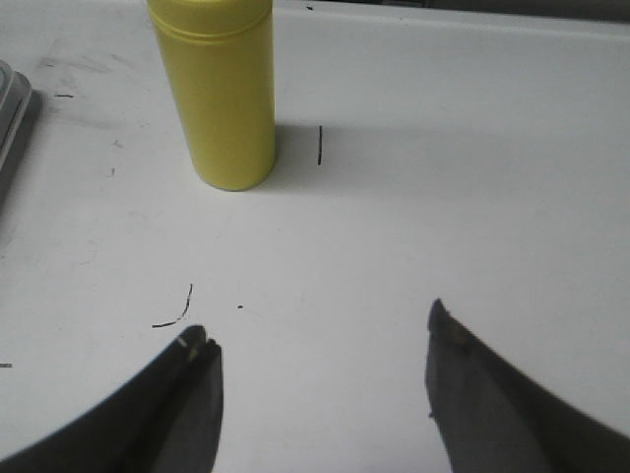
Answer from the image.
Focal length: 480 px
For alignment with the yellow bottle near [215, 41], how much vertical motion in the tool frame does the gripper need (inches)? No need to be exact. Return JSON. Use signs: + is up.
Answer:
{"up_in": 3}
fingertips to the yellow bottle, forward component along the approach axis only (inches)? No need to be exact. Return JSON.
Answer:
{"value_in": 6}
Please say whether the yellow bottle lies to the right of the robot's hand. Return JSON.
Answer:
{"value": false}
